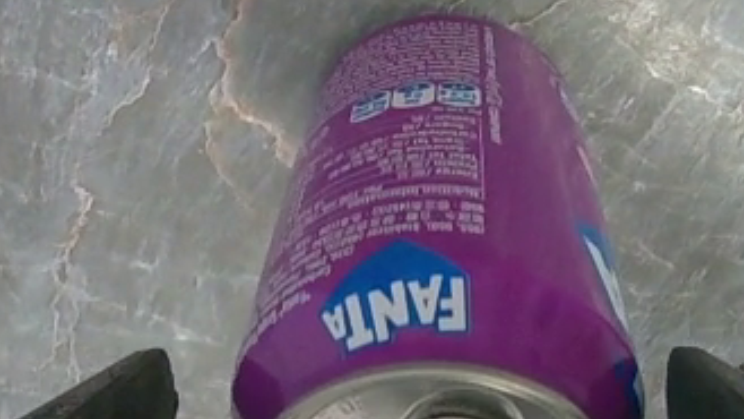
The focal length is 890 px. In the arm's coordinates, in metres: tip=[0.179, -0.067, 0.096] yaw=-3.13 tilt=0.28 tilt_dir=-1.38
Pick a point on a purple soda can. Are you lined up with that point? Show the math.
Purple soda can: at (439, 388)
Spot straight below the gripper: (415, 359)
Offset right in the picture ≈ 0.004 m
Offset up in the picture ≈ 0.017 m, after correcting for the viewing angle (in raw pixels, the point is below the landing spot)
Picture right, in the arm's axes = (cos(yaw), sin(yaw)) = (cos(-3.13), sin(-3.13)) = (-1.000, -0.012)
Picture up, in the arm's axes = (-sin(yaw), cos(yaw)) = (0.012, -1.000)
Move = offset right × picture right + offset up × picture up = 0.004 × (-1.000, -0.012) + 0.017 × (0.012, -1.000) = (-0.004, -0.017) m
New position = tip + move = (0.179, -0.067) + (-0.004, -0.017) = (0.175, -0.084) m
Distance to move = √((-0.004)² + (-0.017)²) = 0.017 m
Lined up (within 0.02 m)? 0.017 < 0.02, so yes
